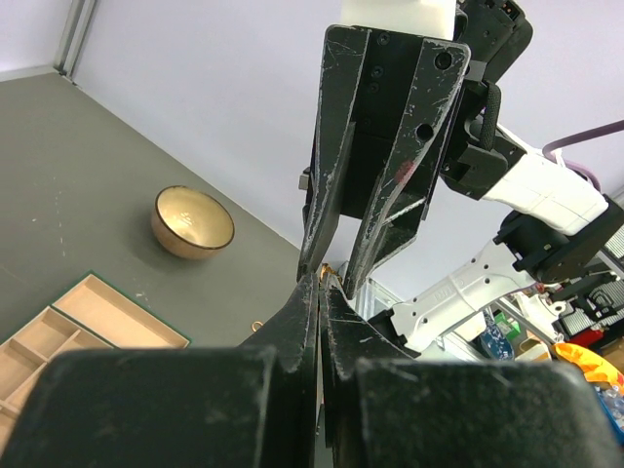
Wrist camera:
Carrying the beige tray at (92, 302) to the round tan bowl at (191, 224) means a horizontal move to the right in the frame.
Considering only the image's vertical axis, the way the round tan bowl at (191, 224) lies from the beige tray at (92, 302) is up.
